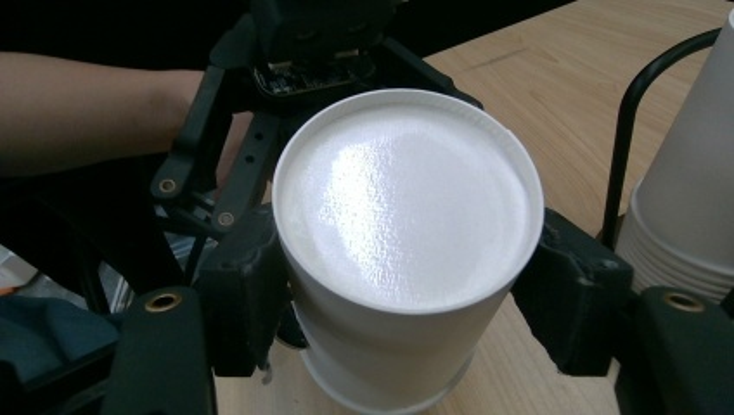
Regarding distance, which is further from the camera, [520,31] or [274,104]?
[520,31]

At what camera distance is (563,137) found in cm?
32.8

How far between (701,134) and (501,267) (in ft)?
0.42

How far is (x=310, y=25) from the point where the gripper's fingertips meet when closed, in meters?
0.07

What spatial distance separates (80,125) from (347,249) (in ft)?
0.84

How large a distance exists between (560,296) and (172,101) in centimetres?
24.9

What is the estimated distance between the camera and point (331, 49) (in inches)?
5.57

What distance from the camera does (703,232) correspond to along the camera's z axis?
153 mm

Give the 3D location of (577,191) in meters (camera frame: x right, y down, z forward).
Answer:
(0.160, -0.012, 0.283)

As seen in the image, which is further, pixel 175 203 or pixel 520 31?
pixel 520 31

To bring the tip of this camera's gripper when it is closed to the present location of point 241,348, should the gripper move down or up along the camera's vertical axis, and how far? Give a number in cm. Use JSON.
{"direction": "down", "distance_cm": 1.9}

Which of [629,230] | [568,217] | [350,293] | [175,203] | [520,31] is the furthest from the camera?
[520,31]

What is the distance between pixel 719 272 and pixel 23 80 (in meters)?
0.39

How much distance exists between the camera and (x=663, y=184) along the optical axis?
0.16 metres

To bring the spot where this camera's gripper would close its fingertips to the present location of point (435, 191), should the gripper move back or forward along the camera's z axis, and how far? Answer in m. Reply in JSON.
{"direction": "back", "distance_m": 0.030}

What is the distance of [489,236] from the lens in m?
0.08

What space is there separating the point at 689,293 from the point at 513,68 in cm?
42.1

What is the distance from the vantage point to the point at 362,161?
0.282ft

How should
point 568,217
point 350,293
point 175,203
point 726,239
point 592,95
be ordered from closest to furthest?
point 350,293
point 175,203
point 726,239
point 568,217
point 592,95

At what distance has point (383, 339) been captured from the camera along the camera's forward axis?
0.07 m

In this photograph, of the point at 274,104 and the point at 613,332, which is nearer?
the point at 613,332

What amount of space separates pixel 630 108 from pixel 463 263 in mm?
139

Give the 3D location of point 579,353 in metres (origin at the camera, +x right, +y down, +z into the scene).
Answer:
(0.040, 0.028, 0.071)

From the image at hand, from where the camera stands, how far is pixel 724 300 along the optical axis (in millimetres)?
154

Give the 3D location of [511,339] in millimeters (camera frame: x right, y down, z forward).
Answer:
(85, 78, 219)

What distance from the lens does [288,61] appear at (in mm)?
143

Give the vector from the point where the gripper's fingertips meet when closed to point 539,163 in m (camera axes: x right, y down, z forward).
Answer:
(0.136, -0.043, 0.201)
